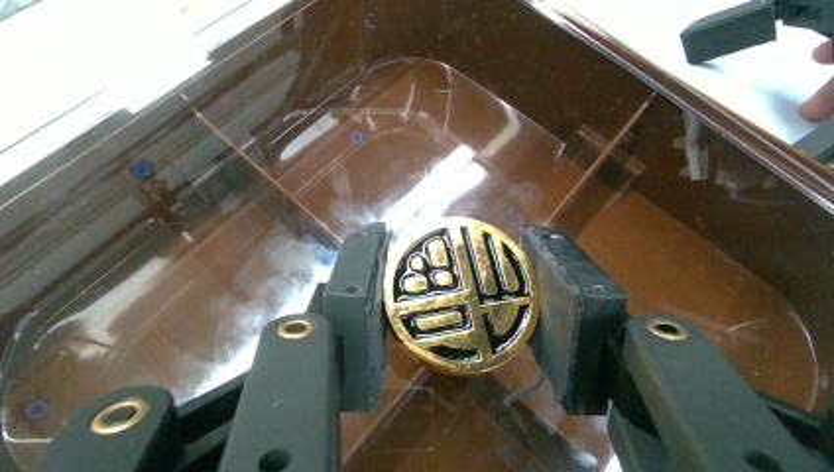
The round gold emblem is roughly 32 mm across.
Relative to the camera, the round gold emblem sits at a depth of 91 mm.
